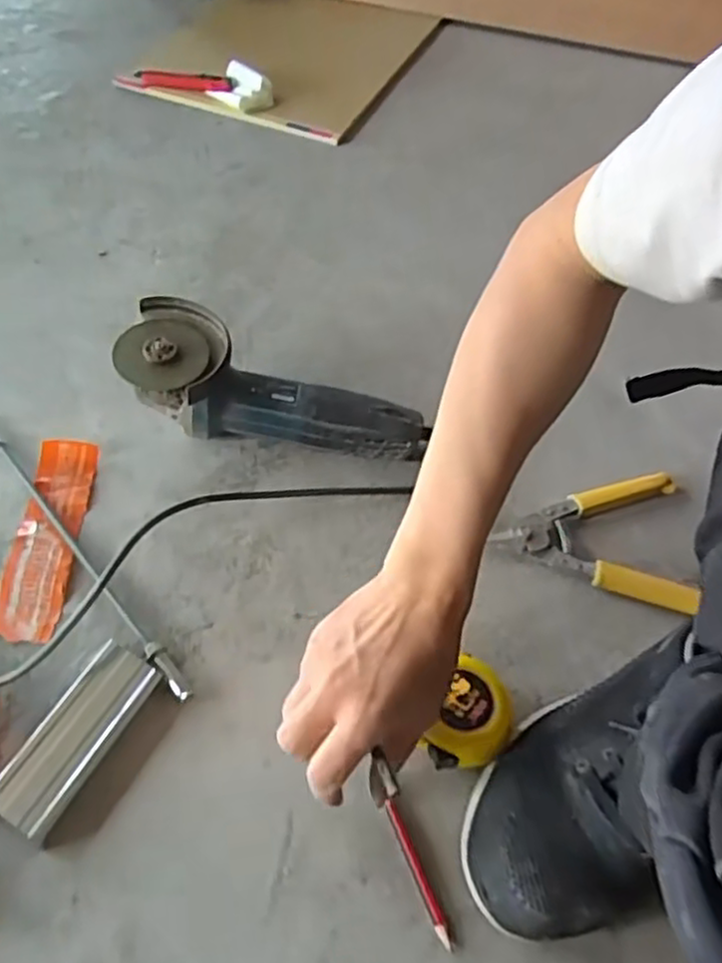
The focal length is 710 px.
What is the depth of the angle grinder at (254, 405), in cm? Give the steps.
Endpoints: (135, 322), (419, 460)
Actual size ≈ 29.0 cm
Apparent size = √((419 - 135)² + (460 - 322)²) = 316 px
Depth = focal length × actual size / apparent size = 710 × 29.0 / 316 = 65.2 cm
